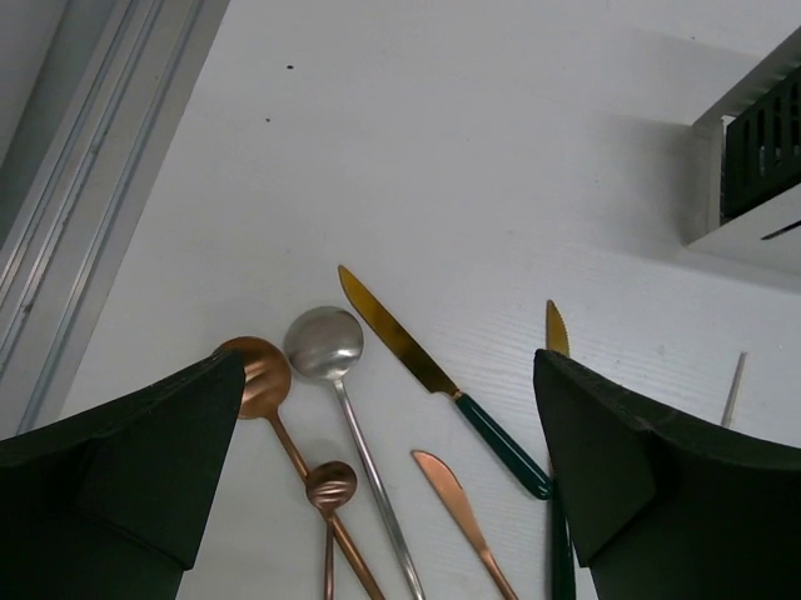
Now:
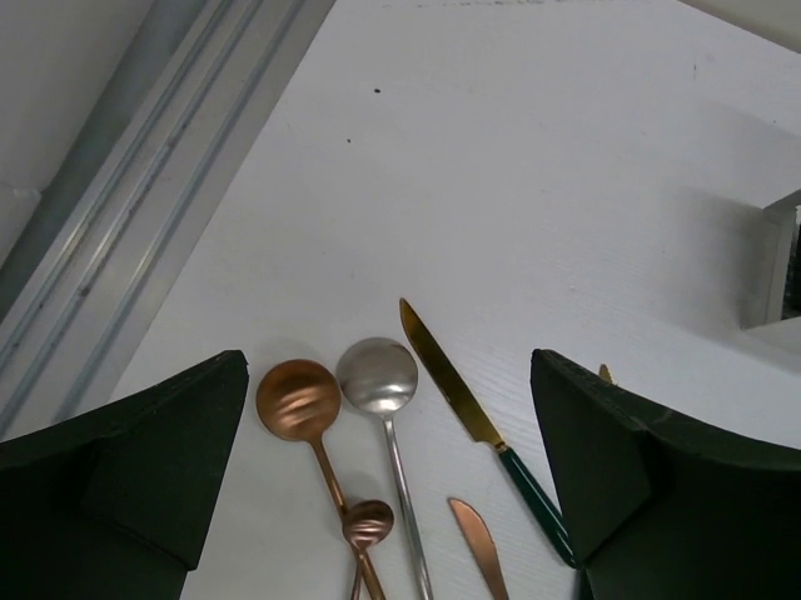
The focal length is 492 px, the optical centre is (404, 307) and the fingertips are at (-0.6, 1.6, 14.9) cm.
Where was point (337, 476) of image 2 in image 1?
[296, 446]
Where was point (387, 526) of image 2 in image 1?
[351, 486]
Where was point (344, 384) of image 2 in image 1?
[292, 356]
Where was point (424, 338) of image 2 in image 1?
[368, 300]
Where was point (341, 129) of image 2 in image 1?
[258, 110]
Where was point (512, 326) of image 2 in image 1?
[454, 277]
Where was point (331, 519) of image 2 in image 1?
[295, 487]
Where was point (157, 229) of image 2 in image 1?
[91, 236]
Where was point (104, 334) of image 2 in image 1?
[54, 345]
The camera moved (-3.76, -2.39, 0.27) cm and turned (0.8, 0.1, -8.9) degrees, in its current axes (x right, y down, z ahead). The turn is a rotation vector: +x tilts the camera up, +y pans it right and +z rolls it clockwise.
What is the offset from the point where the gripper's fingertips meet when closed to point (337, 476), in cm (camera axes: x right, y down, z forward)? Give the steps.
In image 1: (296, 446)
Lens distortion: small
Without the rotation = (296, 446) rotated by (-0.8, -0.1, 8.9) degrees = (274, 435)
Shift in x = 274 − 337 = -63 px
Pixels from centre = 274 − 404 = -130 px
Depth = (focal length × move right − pixels from centre × move ahead) / shift = (492 × (-3.76) − (-130) × 0.27) / (-63) = (-1849.92 − (-35.1)) / (-63) = -1814.82 / (-63) = 28.8 cm
Right of the camera = (x − centre x) × depth / focal length = (337 − 404) × 28.8 / 492 = -3.9 cm
Down from the camera = (y − centre y) × depth / focal length = (476 − 307) × 28.8 / 492 = 9.9 cm
Offset = (right, down, depth) − fingertips = (-3.9, 9.9, 28.8) − (-0.6, 1.6, 14.9) = (-3.3, 8.3, 13.9) cm
Between the fingers? no
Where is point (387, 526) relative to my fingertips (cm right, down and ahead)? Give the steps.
In image 1: (351, 486)
Lens distortion: small
Without the rotation = (351, 486) rotated by (-0.8, -0.1, 8.9) degrees = (322, 483)
Shift in x = 322 − 387 = -65 px
Pixels from centre = 322 − 404 = -82 px
Depth = (focal length × move right − pixels from centre × move ahead) / shift = (492 × (-3.76) − (-82) × 0.27) / (-65) = (-1849.92 − (-22.14)) / (-65) = -1827.78 / (-65) = 28.1 cm
Right of the camera = (x − centre x) × depth / focal length = (387 − 404) × 28.1 / 492 = -1.0 cm
Down from the camera = (y − centre y) × depth / focal length = (526 − 307) × 28.1 / 492 = 12.5 cm
Offset = (right, down, depth) − fingertips = (-1.0, 12.5, 28.1) − (-0.6, 1.6, 14.9) = (-0.4, 10.9, 13.2) cm
Between the fingers? no
